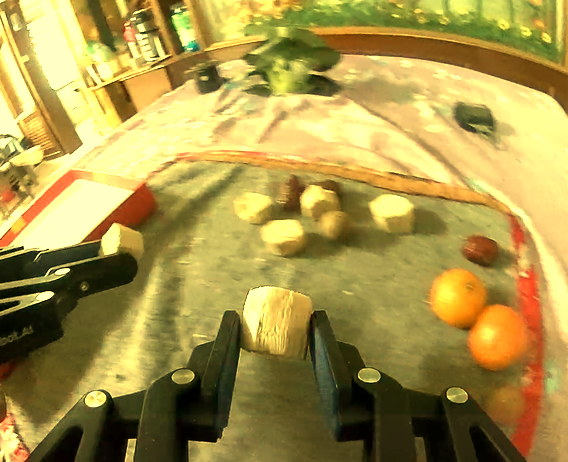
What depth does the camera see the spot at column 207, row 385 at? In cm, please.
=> 7.2
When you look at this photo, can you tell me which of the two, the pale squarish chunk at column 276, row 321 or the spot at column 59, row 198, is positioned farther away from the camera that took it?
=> spot at column 59, row 198
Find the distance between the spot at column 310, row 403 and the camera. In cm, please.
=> 13.6
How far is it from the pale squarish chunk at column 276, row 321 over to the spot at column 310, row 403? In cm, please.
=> 6.6
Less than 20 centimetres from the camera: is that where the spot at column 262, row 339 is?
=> Yes.
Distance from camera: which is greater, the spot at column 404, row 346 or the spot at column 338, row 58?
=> spot at column 338, row 58
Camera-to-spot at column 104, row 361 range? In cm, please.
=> 16.7
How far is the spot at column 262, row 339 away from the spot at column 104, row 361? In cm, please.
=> 14.5
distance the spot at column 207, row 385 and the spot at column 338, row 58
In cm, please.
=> 45.7
